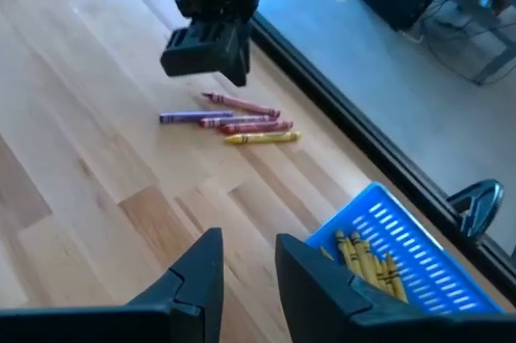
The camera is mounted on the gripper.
[request] Can you tell me if the blue basket at pixel <444, 292> is right or left of the pink-red crayon at pixel <215, 98> in this shot?
[reply] Right
[request] Horizontal position check: is the purple crayon at pixel <174, 117> right or left of the blue basket at pixel <444, 292> in the image?
[reply] Left
[request] If the robot picked up the pink-red crayon at pixel <215, 98>, which way would it have to carry it in the image to reach the blue basket at pixel <444, 292>, down or up?
[reply] Down
[request] To bring the purple crayon at pixel <174, 117> over to the blue basket at pixel <444, 292>, does the robot need to move it down or up in the image?
[reply] Down
